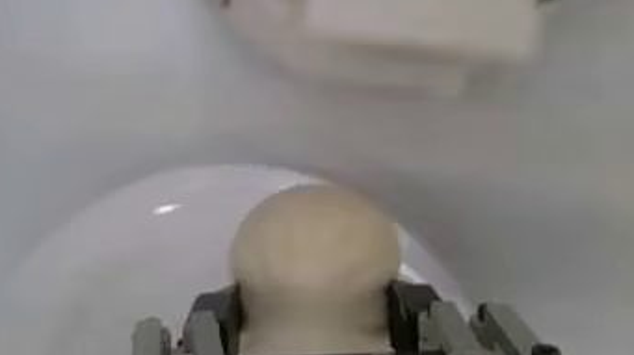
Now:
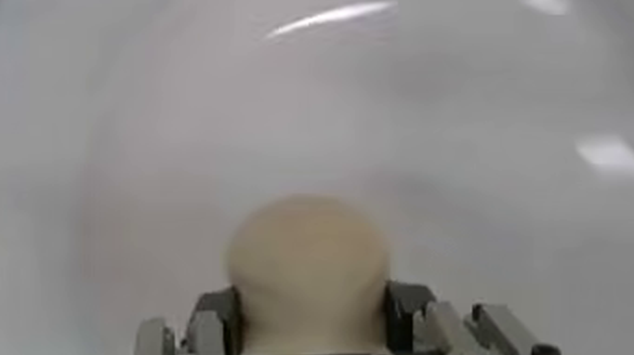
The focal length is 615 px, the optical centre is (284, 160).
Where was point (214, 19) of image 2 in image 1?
[73, 245]
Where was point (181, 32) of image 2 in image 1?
[44, 259]
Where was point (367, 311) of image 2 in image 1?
moved
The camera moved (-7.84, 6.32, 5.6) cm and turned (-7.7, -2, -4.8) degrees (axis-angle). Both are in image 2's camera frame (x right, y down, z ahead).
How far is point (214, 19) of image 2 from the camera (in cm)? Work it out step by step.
Same point in image 1: (73, 245)
Lens distortion: small
With the camera's turn undone = (73, 245) rotated by (7.7, 2, 4.8) degrees = (95, 145)
Parallax in y = 145 - 19 = 126 px
Pixels from centre = 145 - 160 = -15 px
Depth = (focal length · move down - pixels from centre · move ahead) / parallax = (615 · 6.32 - (-15) · 5.6) / 126 = (3886.8 - (-84)) / 126 = 3970.8 / 126 = 31.5 cm
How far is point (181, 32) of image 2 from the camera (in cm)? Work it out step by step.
Same point in image 1: (44, 259)
Lens distortion: small
With the camera's turn undone = (44, 259) rotated by (7.7, 2, 4.8) degrees = (67, 156)
Parallax in y = 156 - 32 = 124 px
Pixels from centre = 156 - 160 = -4 px
Depth = (focal length · move down - pixels from centre · move ahead) / parallax = (615 · 6.32 - (-4) · 5.6) / 124 = (3886.8 - (-22.4)) / 124 = 3909.2 / 124 = 31.5 cm
